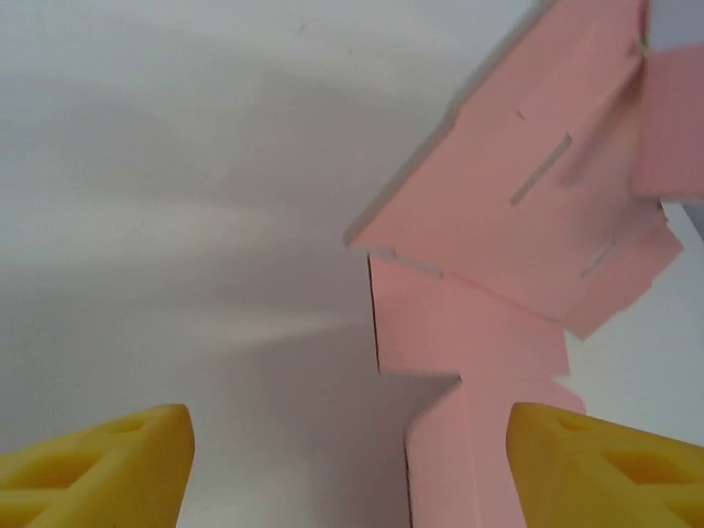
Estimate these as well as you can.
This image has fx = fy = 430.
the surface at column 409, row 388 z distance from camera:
22.8 cm.
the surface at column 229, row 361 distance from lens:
18.5 cm.
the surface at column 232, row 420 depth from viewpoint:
17.6 cm.
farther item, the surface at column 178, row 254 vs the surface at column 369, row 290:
The surface at column 369, row 290.
